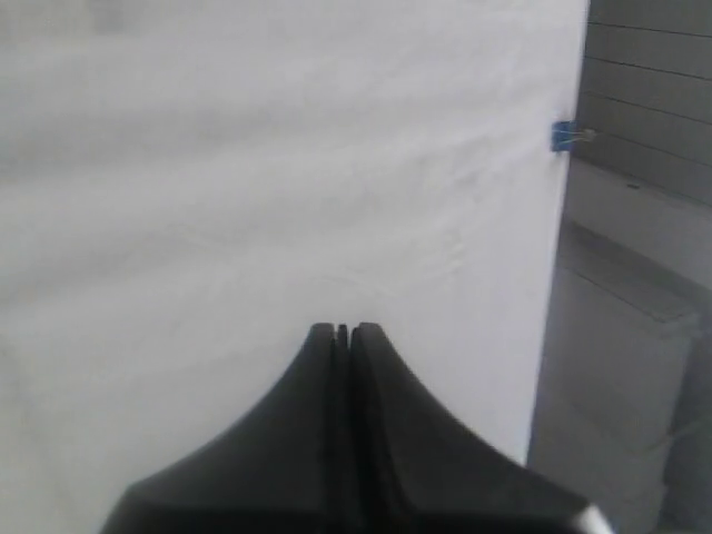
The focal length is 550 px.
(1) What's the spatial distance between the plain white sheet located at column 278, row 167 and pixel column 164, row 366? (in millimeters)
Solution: About 328 millimetres
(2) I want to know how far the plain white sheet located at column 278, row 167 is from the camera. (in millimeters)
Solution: About 748 millimetres
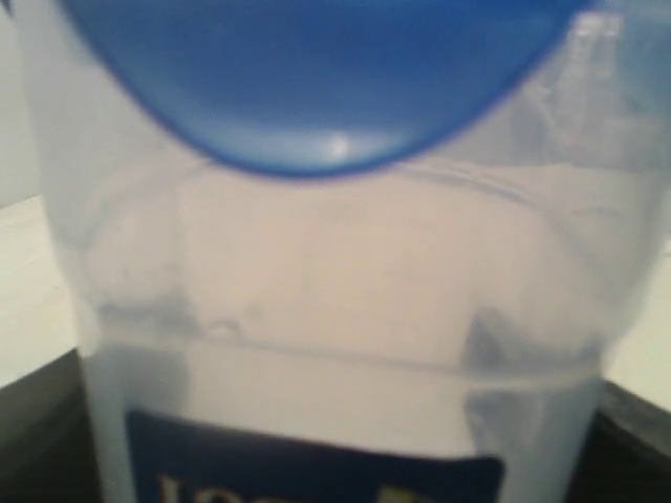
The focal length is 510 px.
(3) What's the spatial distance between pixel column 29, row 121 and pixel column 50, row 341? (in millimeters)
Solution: About 334 millimetres
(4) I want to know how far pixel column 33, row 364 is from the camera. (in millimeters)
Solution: About 287 millimetres
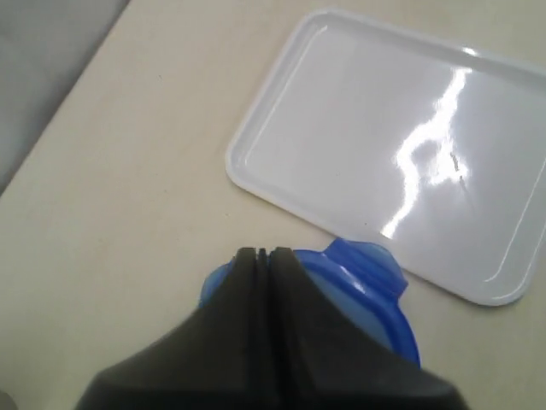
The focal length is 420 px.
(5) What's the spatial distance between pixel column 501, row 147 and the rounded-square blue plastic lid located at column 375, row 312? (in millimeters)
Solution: About 242 millimetres
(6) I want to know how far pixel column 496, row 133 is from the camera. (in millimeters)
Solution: About 341 millimetres
